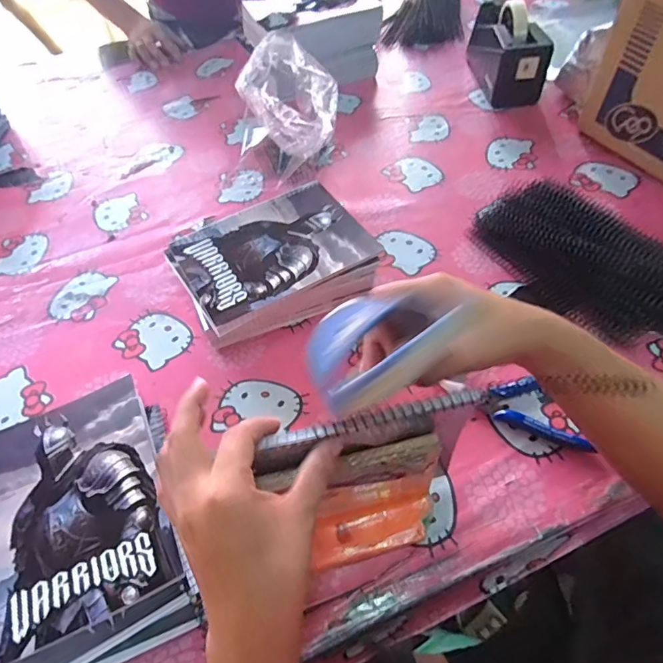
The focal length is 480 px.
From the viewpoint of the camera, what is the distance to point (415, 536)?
0.394m

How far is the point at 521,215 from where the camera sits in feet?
1.926

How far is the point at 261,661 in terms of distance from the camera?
0.232 meters

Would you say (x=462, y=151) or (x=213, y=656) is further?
(x=462, y=151)

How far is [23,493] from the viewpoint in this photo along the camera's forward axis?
1.301ft

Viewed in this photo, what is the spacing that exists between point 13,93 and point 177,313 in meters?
0.695

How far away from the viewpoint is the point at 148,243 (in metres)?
0.651

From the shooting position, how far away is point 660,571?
530 mm

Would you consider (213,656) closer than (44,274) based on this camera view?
Yes

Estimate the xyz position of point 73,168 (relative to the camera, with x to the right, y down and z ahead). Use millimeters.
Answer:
(-419, -264, 767)

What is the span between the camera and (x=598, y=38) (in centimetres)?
73.7

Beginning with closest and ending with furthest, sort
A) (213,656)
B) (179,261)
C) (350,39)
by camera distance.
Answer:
(213,656), (179,261), (350,39)

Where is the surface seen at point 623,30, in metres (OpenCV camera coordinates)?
(0.381, -0.393, 0.647)

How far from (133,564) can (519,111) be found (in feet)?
2.743

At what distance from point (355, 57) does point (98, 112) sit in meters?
0.482

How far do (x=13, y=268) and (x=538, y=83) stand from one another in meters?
0.838

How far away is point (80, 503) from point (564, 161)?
749mm

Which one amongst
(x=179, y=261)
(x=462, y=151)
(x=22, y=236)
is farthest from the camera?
(x=462, y=151)

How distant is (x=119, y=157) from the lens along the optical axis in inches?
30.75

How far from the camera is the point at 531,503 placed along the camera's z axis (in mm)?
415

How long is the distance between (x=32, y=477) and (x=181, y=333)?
0.692 ft

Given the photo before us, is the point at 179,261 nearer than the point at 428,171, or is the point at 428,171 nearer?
the point at 179,261

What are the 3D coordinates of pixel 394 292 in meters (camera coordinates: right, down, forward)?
(0.043, -0.027, 0.329)
